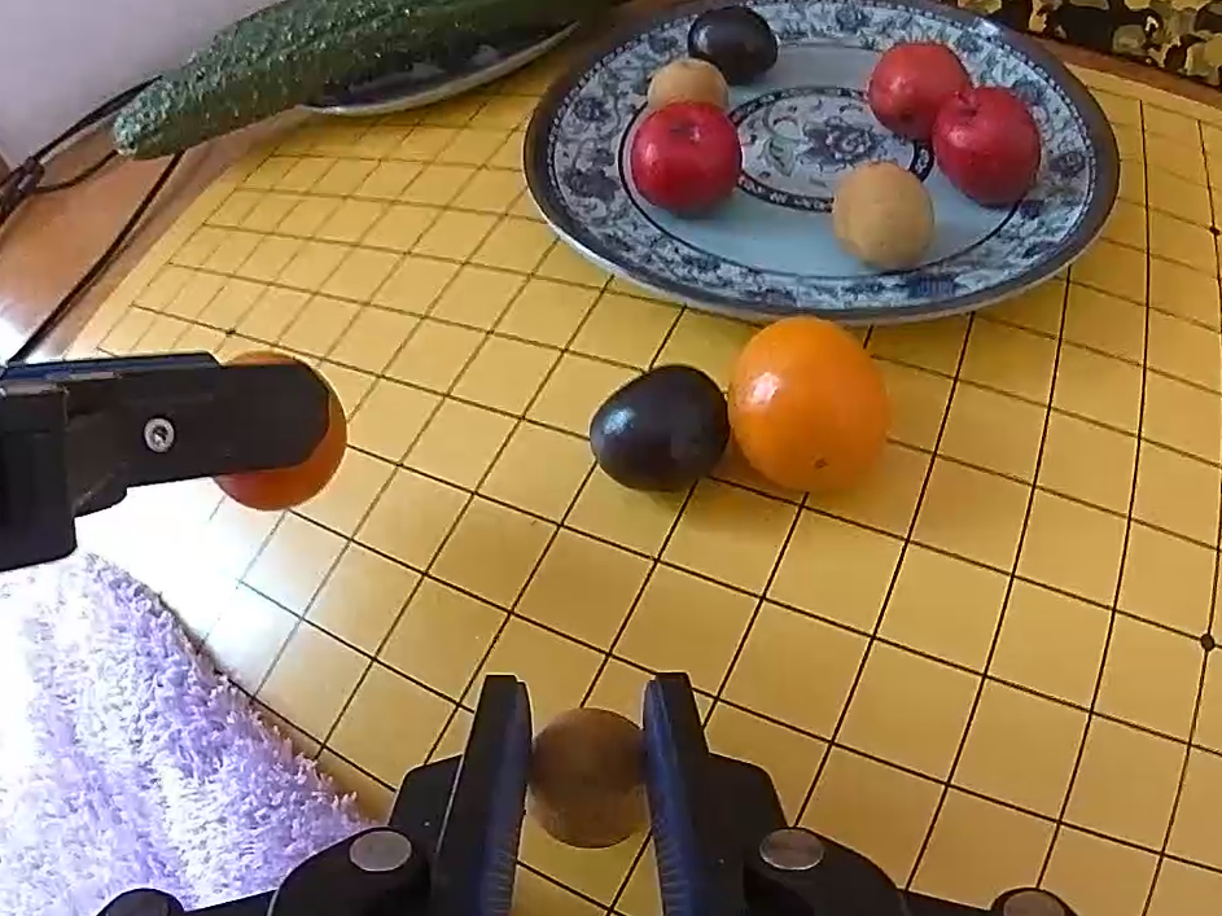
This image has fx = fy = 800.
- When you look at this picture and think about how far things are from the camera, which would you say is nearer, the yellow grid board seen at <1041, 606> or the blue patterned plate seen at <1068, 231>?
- The yellow grid board, I think.
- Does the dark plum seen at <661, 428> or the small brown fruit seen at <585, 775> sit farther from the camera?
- That's the dark plum.
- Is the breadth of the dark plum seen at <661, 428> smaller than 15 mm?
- no
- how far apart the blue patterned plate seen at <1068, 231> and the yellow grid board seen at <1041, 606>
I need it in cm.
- Somewhere around 9.7 cm.
